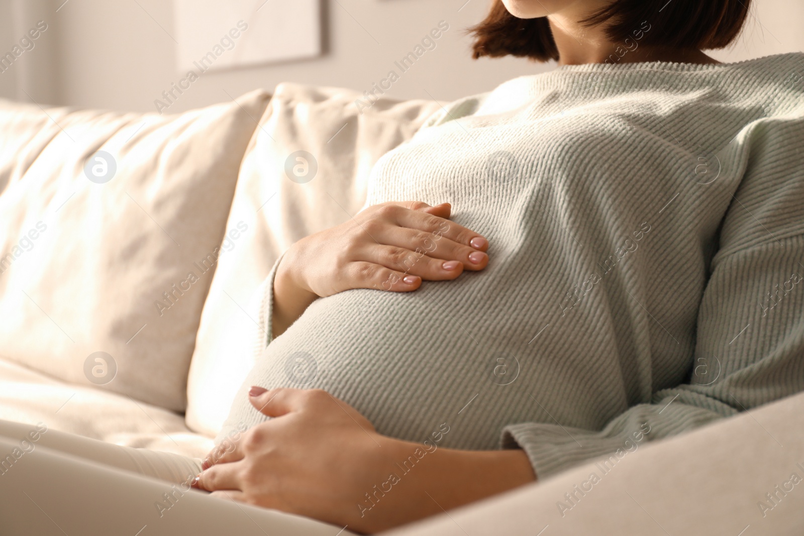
Checking: how far is the white sofa cushion at (285,216) from my camera right now?
a: 2.550 metres
b: 12.073 metres
c: 1.172 metres
d: 5.549 metres
Answer: c
